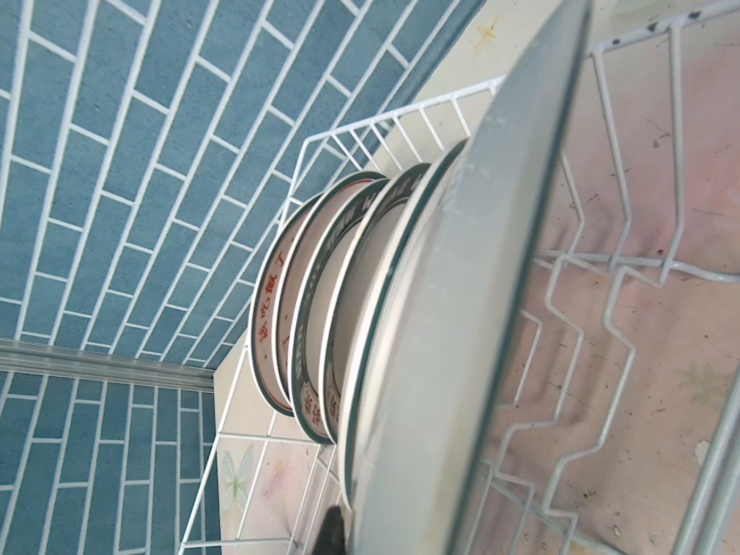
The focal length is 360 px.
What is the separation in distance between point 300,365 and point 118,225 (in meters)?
0.404

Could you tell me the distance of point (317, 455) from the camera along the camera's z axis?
381 millimetres

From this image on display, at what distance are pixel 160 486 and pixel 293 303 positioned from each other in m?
0.535

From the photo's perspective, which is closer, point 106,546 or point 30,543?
point 30,543

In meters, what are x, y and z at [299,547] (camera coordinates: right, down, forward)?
(-0.079, 0.281, 0.370)

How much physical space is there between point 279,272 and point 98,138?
12.61 inches

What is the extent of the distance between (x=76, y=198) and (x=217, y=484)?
0.462m

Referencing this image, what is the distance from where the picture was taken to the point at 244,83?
0.403 m

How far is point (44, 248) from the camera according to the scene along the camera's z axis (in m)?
0.444

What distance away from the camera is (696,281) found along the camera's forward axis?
20.9 cm

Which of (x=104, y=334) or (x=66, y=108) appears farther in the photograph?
(x=104, y=334)

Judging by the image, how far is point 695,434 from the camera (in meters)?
0.188

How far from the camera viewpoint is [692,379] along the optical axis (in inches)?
7.73

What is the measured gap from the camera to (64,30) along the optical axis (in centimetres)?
32.7

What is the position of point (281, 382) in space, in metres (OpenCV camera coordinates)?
(-0.053, 0.059, 0.207)

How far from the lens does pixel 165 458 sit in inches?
22.31

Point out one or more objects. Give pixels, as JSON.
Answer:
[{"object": "end plate", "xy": [437, 353]}]

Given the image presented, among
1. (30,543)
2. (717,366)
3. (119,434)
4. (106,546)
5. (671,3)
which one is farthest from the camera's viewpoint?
(119,434)
